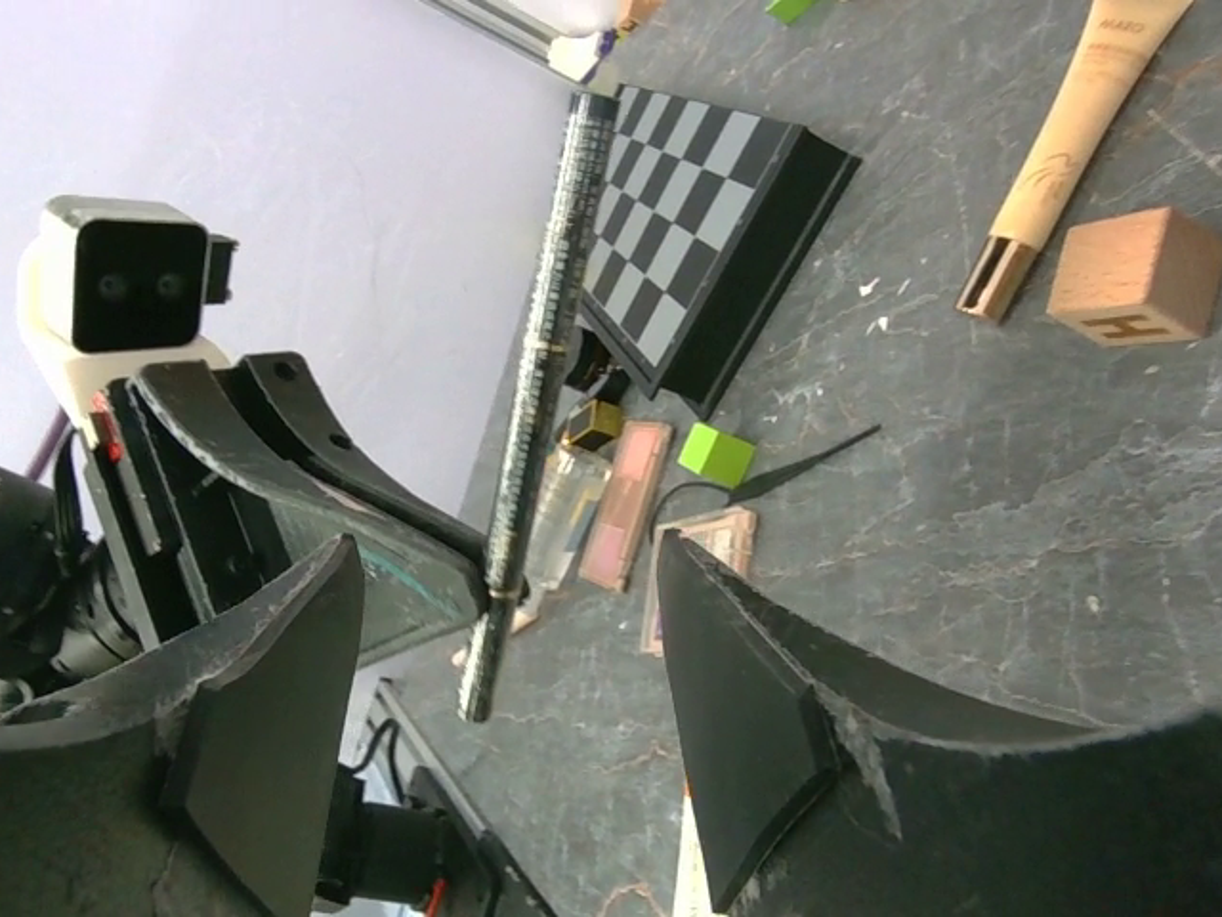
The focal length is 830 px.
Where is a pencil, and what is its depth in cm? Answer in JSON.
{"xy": [547, 325], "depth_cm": 16.7}
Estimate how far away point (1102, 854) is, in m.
0.04
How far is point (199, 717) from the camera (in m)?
0.07
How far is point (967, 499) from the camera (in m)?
0.30
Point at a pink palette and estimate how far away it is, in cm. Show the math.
Pixel: (625, 507)
Edge pixels: (600, 585), (652, 420)
Apparent size = sqrt((652 - 600)^2 + (585 - 420)^2) = 173 px
Real size ≈ 10.6 cm
Depth = focal length * real size / apparent size = 830 * 10.6 / 173 = 50.9 cm
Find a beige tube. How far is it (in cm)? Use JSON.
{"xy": [1068, 134], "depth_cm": 28.8}
